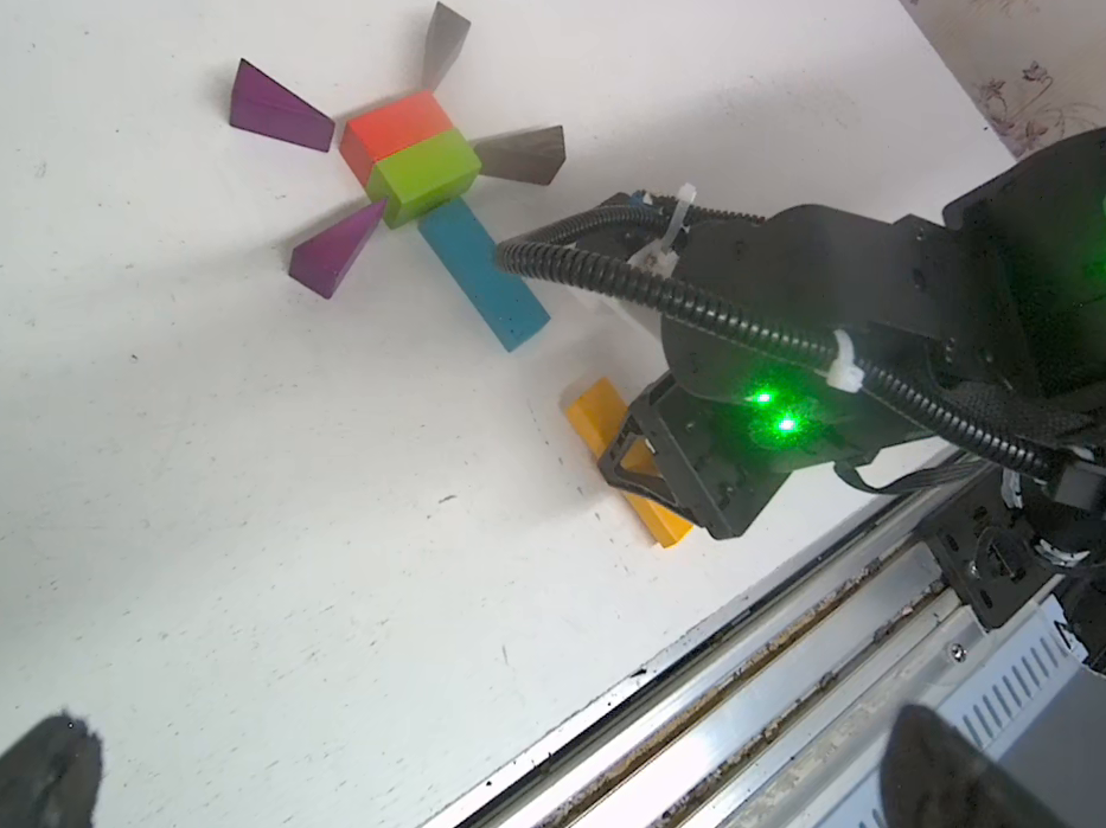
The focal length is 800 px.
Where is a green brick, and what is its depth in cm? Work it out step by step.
Position in the image: (413, 180)
Edges: (375, 200), (472, 152)
Apparent span = √((472 - 375)² + (200 - 152)²) = 108 px
Physical span ≈ 6.5 cm
Depth = focal length × physical span / apparent span = 800 × 6.5 / 108 = 48.1 cm
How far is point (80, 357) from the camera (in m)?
0.388
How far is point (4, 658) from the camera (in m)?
0.331
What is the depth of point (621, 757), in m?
0.397
